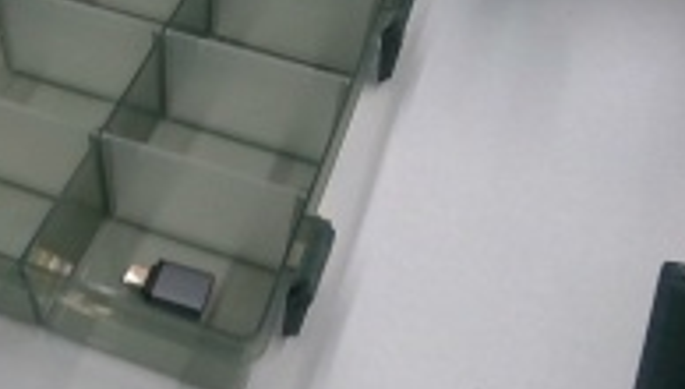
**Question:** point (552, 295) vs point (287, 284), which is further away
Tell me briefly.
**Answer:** The farther one is point (552, 295).

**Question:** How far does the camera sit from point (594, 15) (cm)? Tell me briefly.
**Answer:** It's 35.4 cm away.

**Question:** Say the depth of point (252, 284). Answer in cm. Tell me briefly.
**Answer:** Approximately 24.3 cm.

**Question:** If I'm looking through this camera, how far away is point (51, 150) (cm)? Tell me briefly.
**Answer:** 22.7 cm from the camera.

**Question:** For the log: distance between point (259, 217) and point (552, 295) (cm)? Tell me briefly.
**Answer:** About 10.2 cm.

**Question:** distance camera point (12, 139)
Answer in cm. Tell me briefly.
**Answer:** 22.8 cm from the camera.

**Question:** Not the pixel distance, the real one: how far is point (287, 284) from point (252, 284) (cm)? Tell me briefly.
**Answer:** Close to 4.0 cm.

